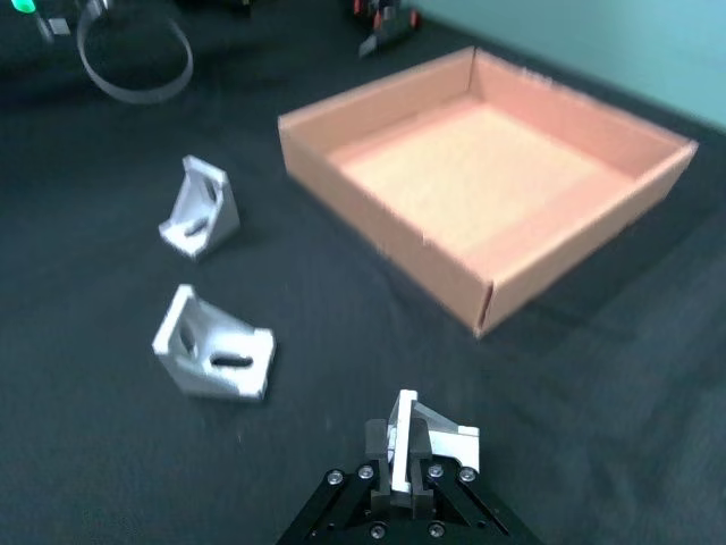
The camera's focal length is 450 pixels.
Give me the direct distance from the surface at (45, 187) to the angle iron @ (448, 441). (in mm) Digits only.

342

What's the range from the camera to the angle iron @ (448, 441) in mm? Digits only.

151

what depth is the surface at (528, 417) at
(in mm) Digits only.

208

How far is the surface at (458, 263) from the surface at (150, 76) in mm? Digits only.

401

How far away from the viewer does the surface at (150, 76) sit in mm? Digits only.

452

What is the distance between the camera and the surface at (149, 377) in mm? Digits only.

224

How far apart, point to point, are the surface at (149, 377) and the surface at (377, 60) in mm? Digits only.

400

